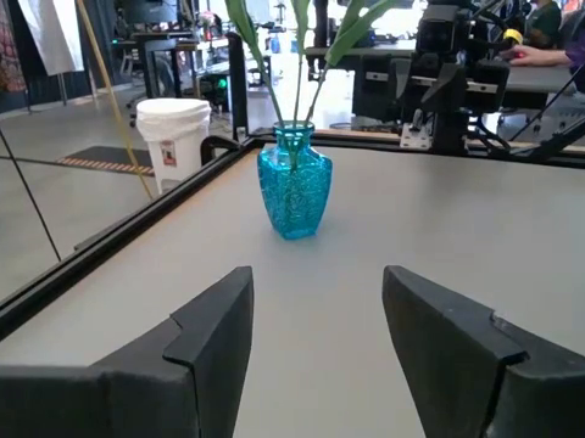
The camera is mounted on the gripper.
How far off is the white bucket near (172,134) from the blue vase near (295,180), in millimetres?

Roughly 2166 mm

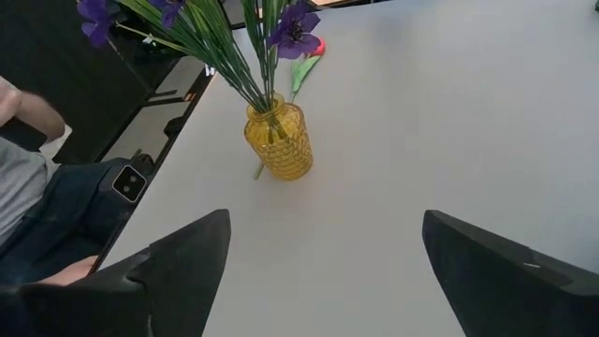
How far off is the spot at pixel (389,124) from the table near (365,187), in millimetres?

Roughly 104 mm

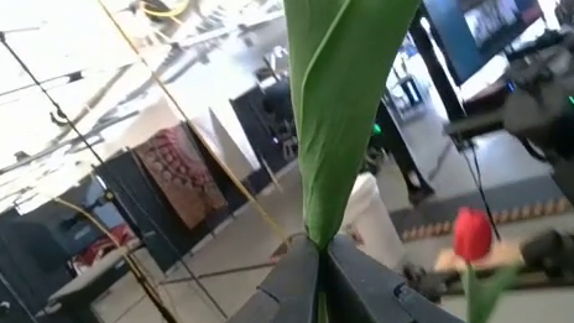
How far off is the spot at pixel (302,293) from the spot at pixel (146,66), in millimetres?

Roughly 4574 mm

